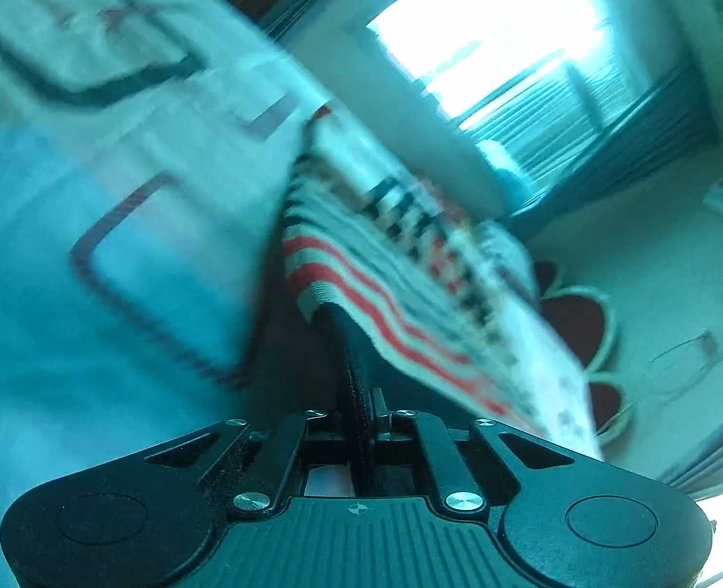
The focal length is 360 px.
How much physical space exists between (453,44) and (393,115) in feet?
1.982

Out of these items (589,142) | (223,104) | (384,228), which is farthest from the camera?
(589,142)

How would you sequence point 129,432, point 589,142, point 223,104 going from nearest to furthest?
1. point 129,432
2. point 223,104
3. point 589,142

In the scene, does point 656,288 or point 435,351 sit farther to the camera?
point 656,288

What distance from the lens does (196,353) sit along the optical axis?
15.1cm

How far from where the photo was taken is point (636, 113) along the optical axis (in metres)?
1.627

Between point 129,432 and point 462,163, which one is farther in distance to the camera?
point 462,163

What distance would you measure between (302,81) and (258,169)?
368 millimetres

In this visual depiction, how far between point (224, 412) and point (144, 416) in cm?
4.0

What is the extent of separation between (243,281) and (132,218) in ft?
0.241

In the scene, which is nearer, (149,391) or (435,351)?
(149,391)

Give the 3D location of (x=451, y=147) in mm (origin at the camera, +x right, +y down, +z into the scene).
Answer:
(549, -898, 2049)

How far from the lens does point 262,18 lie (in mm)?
1473

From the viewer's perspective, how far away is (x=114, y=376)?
4.44 inches

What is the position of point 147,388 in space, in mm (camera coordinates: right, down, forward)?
(-86, 37, 123)

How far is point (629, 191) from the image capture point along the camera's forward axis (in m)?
1.963

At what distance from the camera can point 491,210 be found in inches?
90.08

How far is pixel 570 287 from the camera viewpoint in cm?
205.4

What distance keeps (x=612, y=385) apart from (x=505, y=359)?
5.059 feet

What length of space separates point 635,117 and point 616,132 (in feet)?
0.660

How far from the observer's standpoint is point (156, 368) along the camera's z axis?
131mm

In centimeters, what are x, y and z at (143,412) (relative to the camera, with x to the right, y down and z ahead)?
(-8.5, 4.5, 11.7)

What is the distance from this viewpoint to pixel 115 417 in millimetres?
106
